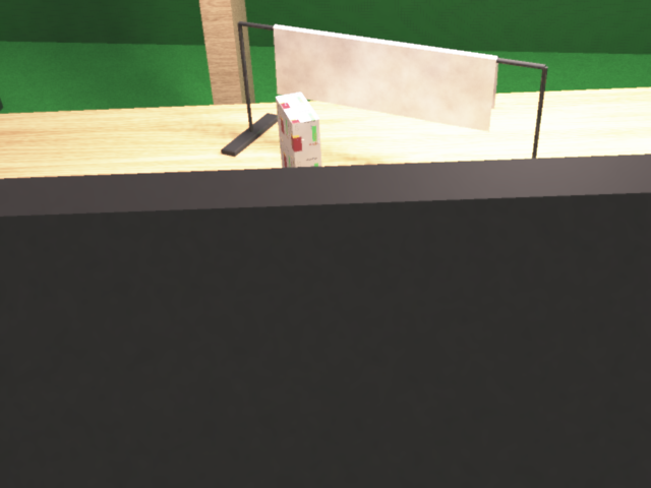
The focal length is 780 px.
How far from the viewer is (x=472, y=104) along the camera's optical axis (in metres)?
1.194

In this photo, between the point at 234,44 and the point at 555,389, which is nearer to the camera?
the point at 555,389

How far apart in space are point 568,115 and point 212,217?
4.493 ft

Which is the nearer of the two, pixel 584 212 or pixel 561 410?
pixel 584 212

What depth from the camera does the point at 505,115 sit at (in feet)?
4.841

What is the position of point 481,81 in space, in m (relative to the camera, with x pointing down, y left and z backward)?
(-0.242, -0.233, -1.169)

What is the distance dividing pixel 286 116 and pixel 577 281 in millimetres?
955

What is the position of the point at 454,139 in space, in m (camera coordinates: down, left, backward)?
(-0.187, -0.231, -1.406)

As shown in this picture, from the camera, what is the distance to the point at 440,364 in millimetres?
234

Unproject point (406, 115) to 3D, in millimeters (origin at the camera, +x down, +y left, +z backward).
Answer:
(-207, -130, -1258)

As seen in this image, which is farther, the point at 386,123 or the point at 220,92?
the point at 220,92

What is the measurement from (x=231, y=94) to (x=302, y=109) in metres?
1.056

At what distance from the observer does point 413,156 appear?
1.364m

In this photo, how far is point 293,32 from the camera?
127.8 centimetres

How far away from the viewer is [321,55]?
1.276 metres

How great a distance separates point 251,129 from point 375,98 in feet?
0.907

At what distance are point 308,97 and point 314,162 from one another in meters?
0.212

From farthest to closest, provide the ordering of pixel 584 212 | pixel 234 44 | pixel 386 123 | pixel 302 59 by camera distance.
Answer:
pixel 234 44
pixel 386 123
pixel 302 59
pixel 584 212

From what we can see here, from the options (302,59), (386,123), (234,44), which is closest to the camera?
(302,59)

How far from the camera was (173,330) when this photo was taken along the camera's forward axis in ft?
0.743

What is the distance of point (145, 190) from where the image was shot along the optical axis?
211 mm

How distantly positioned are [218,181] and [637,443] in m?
0.159

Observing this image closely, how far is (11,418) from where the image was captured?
248 millimetres
